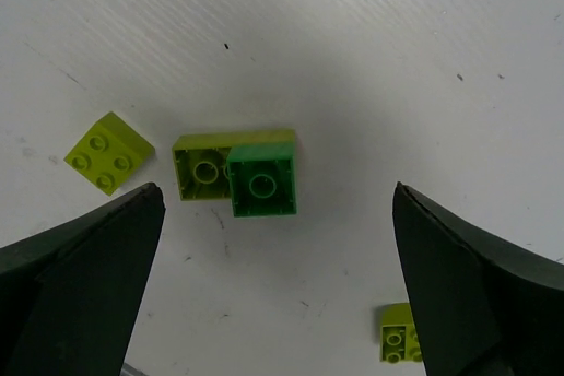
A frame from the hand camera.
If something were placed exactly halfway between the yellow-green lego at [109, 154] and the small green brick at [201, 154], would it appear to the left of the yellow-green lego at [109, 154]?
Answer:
no
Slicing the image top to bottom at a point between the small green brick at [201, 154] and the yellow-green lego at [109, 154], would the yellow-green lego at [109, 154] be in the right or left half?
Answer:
left
